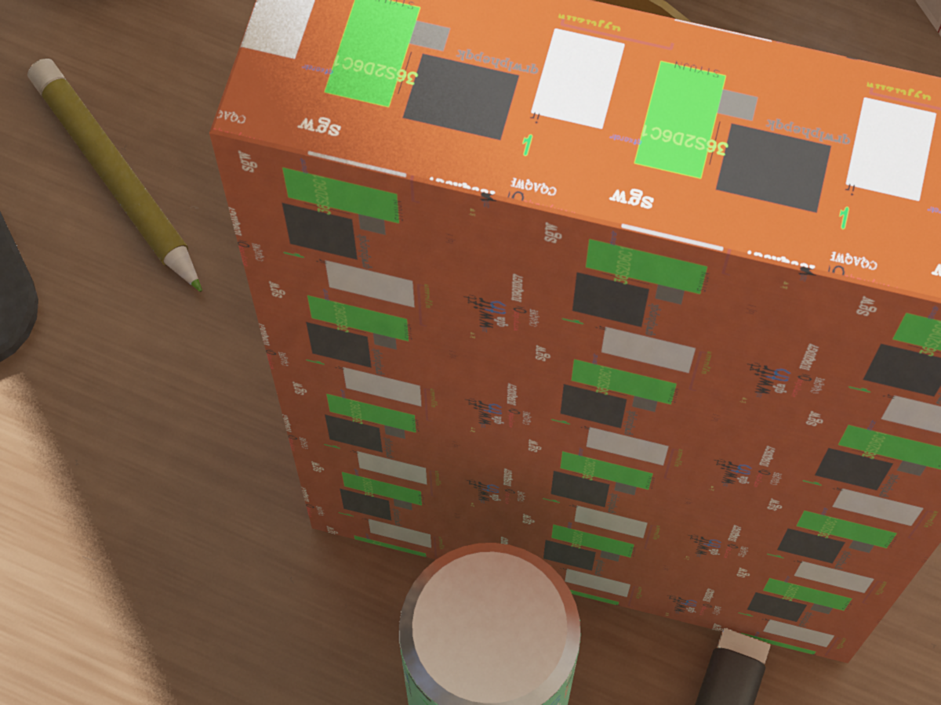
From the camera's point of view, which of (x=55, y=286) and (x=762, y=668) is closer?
(x=762, y=668)

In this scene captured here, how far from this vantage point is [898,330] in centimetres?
44.1

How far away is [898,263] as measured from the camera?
426 millimetres

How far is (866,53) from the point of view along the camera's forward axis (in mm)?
794

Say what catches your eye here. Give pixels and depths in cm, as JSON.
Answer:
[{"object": "marker", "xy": [113, 169], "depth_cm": 76.1}]

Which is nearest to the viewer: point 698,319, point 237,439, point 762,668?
point 698,319

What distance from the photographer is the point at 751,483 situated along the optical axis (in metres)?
0.555

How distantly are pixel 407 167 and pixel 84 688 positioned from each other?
331 millimetres

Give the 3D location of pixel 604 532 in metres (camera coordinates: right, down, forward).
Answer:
(0.043, 0.058, 0.632)

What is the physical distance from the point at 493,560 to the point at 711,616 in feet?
0.462

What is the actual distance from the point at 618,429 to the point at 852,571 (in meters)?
0.108

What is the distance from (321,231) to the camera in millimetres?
472

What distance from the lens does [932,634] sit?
703 millimetres

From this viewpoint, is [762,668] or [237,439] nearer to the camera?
[762,668]

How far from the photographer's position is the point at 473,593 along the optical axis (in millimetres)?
571

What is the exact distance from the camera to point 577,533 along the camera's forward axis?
2.101 ft

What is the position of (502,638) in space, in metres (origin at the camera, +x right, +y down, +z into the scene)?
(0.009, 0.083, 0.566)

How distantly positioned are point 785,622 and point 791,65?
0.916 feet
